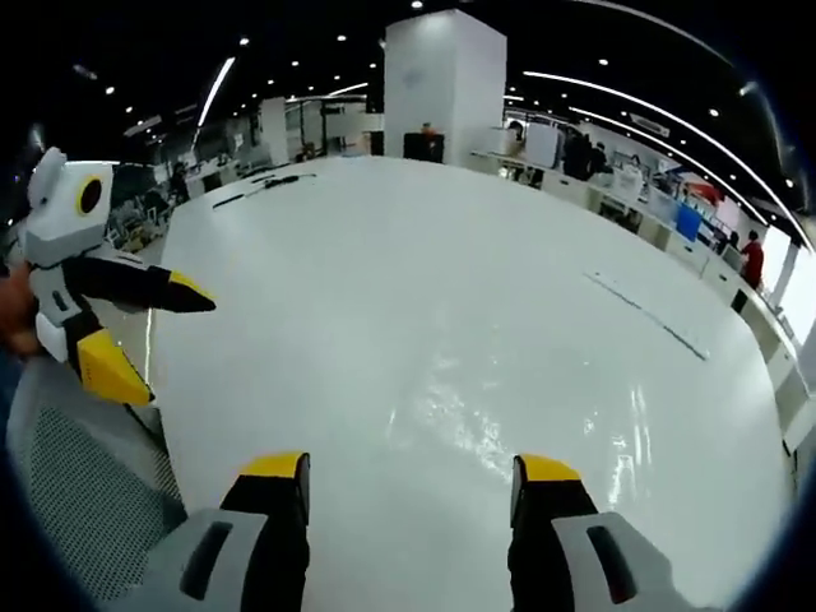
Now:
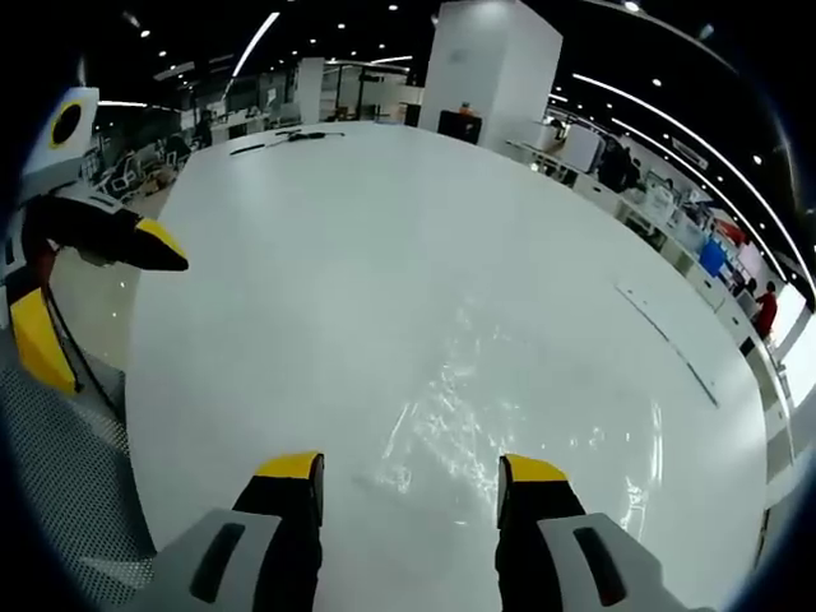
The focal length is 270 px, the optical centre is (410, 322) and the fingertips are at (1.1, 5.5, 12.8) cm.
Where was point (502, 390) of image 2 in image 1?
[490, 388]
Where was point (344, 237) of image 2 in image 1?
[332, 269]
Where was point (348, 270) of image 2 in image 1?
[339, 297]
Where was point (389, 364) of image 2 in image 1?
[386, 376]
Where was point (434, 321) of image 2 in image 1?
[420, 334]
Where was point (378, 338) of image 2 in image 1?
[373, 355]
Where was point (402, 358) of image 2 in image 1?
[397, 371]
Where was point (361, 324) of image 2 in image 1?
[357, 344]
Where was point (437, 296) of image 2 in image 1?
[421, 311]
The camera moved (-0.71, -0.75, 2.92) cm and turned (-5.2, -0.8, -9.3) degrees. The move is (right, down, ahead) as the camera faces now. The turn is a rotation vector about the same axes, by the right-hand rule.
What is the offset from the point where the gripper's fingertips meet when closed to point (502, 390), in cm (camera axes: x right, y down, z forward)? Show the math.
Match in image 1: (490, 388)
Lens distortion: too large to triangulate
Depth: about 18.3 cm
Right of the camera: about 6.7 cm
Down from the camera: about 4.9 cm
From the fingertips = (right, down, depth) - fingertips = (6.7, 4.9, 18.3) - (1.1, 5.5, 12.8) = (5.6, -0.6, 5.5) cm
Would the fingertips close on that exact spot? no
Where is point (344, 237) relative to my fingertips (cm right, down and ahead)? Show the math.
Match in image 1: (332, 269)
Lens distortion: small
Corrected for the turn = (332, 269) rotated by (5.2, 0.8, 9.3) degrees = (346, 231)
Parallax in y = 231 - 237 = -6 px, too small to triangulate
Depth: about 28.9 cm
Right of the camera: about -7.4 cm
Down from the camera: about -9.6 cm
From the fingertips = (right, down, depth) - fingertips = (-7.4, -9.6, 28.9) - (1.1, 5.5, 12.8) = (-8.5, -15.1, 16.1) cm
Would the fingertips close on that exact spot? no
